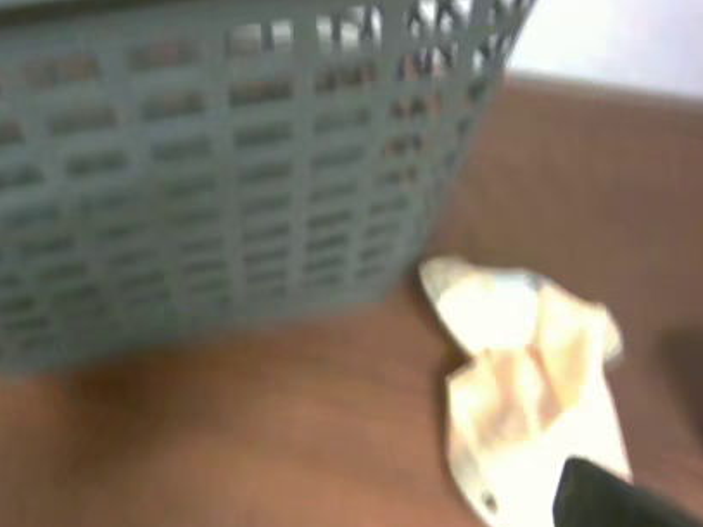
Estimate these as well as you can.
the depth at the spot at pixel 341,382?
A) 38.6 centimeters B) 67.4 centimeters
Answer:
A)
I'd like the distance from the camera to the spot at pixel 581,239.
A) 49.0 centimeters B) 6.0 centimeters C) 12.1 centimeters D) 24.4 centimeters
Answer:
A)
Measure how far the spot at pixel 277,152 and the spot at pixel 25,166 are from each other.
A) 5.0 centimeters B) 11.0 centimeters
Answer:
B)
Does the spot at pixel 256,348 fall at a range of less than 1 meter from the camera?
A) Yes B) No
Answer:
A)
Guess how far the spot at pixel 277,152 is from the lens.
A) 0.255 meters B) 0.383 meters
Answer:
A)
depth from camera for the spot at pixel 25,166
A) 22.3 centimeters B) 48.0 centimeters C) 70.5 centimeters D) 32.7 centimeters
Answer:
A)
